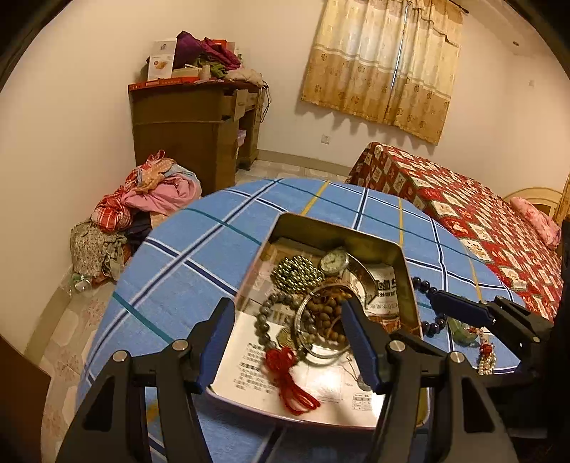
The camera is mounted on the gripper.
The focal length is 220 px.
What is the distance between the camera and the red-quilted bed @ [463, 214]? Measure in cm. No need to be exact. 52 centimetres from the camera.
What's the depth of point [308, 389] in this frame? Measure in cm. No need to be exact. 14 centimetres, roughly.
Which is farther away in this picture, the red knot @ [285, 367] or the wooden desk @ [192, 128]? The wooden desk is further.
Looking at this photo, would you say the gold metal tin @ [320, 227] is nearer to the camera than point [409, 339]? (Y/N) N
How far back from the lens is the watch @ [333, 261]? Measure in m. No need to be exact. I'd estimate 0.24 metres.
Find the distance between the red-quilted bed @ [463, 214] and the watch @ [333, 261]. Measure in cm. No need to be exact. Close to 58 centimetres.
